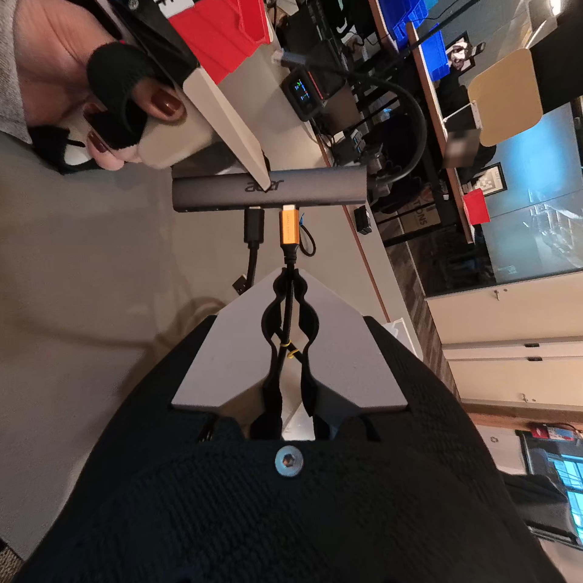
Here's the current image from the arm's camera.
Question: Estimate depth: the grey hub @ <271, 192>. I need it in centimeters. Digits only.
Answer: 14.7

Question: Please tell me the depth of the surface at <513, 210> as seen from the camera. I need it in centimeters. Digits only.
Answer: 301.1

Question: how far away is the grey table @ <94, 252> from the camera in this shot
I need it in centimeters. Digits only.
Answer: 18.4

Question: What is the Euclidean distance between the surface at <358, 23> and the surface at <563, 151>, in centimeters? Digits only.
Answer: 281.7

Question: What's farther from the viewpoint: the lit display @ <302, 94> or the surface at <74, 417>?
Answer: lit display @ <302, 94>

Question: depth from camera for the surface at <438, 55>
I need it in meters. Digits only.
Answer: 1.450

